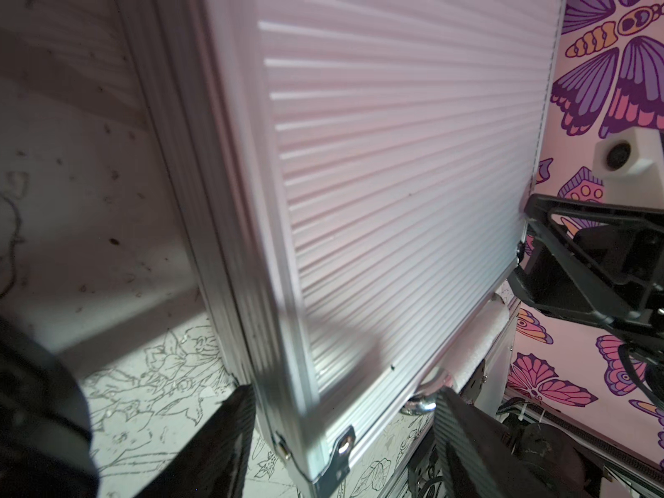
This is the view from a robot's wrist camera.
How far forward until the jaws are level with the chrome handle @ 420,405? 0.023m
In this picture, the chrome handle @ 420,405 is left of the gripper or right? right
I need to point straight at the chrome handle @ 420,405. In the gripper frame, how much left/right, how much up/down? right: 0.034m / down: 0.035m
